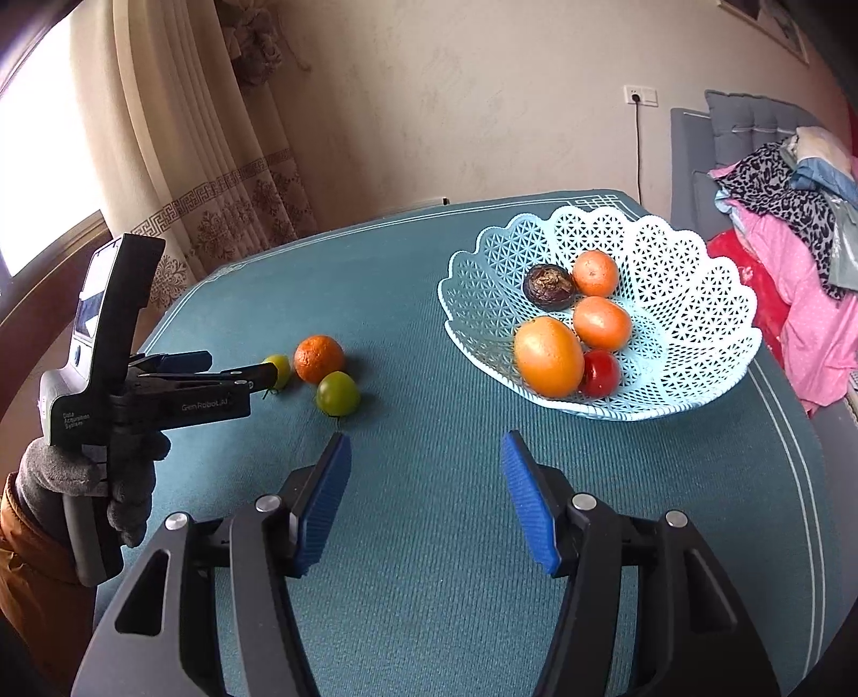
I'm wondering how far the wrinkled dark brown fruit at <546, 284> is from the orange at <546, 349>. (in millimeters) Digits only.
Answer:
96
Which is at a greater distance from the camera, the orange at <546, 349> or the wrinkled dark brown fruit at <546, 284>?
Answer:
wrinkled dark brown fruit
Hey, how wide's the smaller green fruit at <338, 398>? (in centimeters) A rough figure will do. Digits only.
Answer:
3
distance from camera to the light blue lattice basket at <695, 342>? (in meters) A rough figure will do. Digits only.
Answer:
0.17
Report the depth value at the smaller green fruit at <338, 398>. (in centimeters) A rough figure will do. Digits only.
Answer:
21
